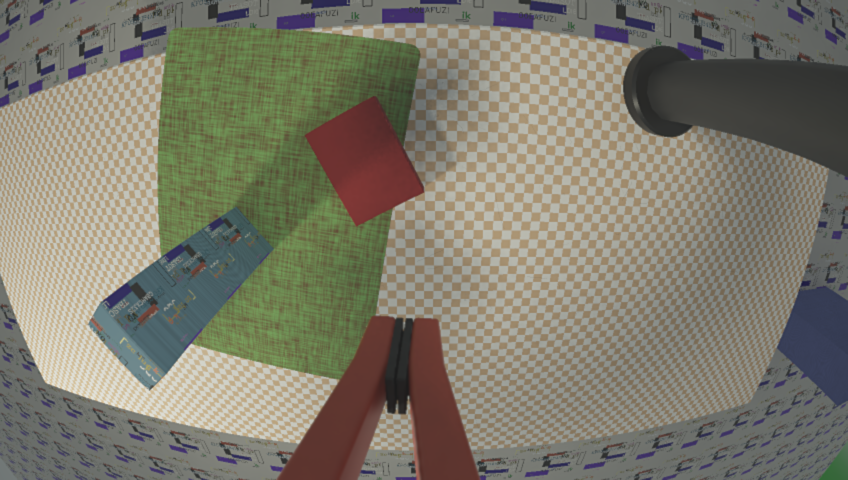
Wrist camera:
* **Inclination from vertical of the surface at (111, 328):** 90 degrees
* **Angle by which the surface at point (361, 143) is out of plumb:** 90 degrees
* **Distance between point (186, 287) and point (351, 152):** 17.2 cm
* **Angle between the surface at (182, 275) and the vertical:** 0 degrees
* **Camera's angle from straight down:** 20 degrees
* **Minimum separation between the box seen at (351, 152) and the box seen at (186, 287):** 9.3 cm
